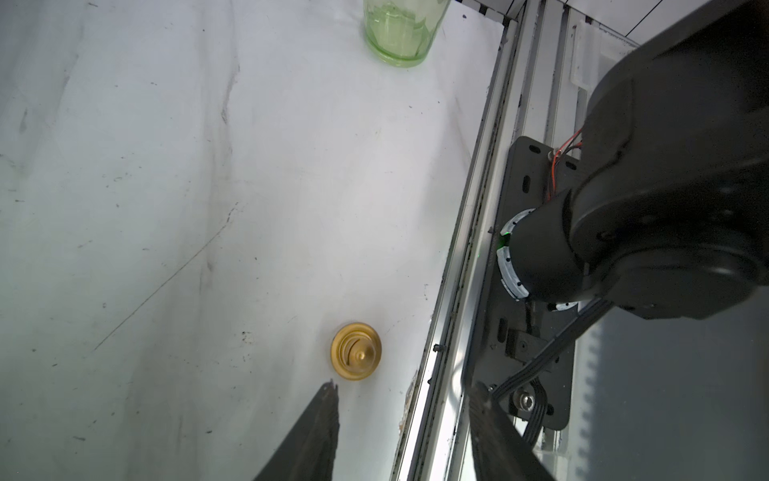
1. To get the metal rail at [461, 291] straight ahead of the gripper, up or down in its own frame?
down
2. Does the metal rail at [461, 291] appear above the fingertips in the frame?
yes
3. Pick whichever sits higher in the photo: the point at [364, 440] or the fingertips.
the fingertips
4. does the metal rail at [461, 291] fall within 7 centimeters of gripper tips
no
